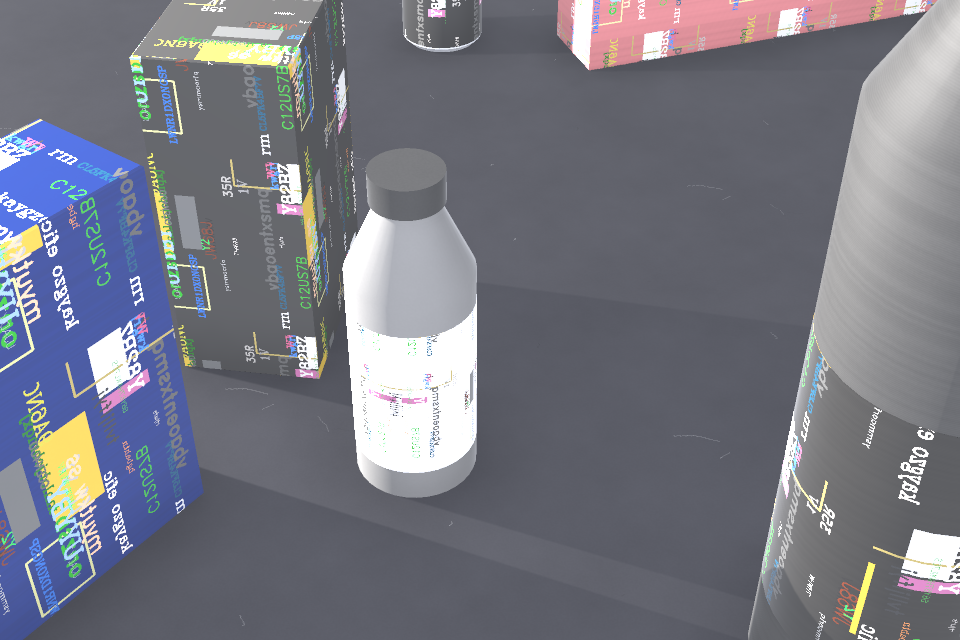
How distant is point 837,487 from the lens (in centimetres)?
40.3

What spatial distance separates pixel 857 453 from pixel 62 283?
0.872 ft

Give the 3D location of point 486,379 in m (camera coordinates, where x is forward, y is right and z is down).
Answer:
(0.619, 0.003, 0.028)

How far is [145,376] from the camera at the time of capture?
1.643 ft

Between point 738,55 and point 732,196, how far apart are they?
0.567 feet

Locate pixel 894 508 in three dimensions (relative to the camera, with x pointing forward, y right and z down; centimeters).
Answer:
(39.0, 12.3, 5.6)

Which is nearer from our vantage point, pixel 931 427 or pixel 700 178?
pixel 931 427

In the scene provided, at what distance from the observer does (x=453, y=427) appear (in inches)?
21.34

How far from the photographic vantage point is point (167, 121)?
54.0 centimetres

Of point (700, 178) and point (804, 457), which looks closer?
point (804, 457)

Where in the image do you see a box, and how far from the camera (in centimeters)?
(251,177), 55.1 centimeters

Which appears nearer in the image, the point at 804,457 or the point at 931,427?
the point at 931,427

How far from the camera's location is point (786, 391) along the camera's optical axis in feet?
2.011

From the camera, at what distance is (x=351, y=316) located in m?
0.514

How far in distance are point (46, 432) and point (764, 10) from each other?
1.930 ft

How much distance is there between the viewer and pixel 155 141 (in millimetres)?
547

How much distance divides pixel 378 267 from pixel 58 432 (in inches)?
5.13

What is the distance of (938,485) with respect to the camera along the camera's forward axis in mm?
378
